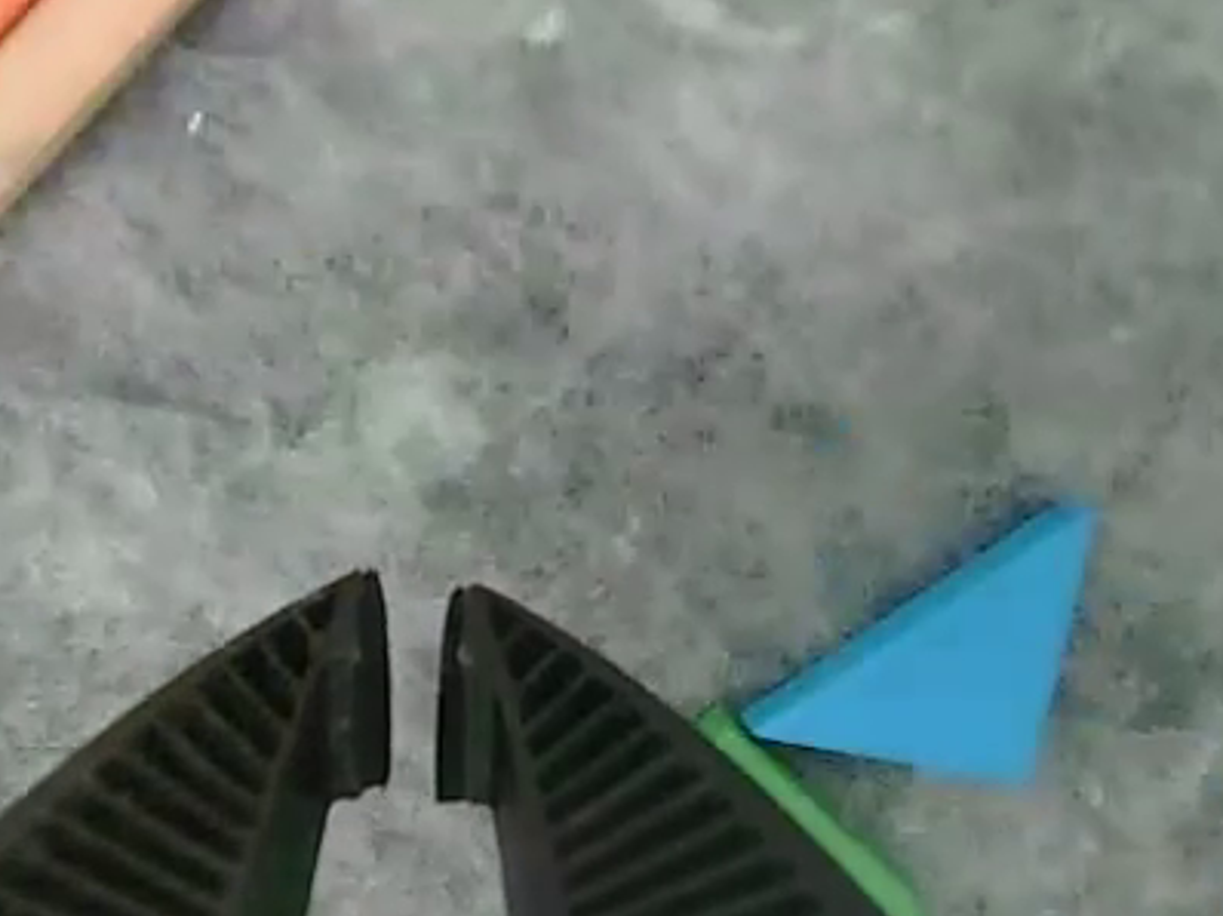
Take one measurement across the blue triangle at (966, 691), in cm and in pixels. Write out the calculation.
True size: about 2.5 cm
Endpoints: (905, 599), (1022, 775)
Size in pixels = sqrt((1022 - 905)^2 + (775 - 599)^2) = 211 px
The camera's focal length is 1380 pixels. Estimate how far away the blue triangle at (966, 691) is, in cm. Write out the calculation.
Depth = focal length * true size / size in pixels = 1380 * 2.5 / 211 = 16.4 cm
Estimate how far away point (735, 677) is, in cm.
16.9
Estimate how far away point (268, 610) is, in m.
0.162
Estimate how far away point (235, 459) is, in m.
0.158
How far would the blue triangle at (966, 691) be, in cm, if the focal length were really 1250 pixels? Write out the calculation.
Depth = focal length * true size / size in pixels = 1250 * 2.5 / 211 = 14.8 cm
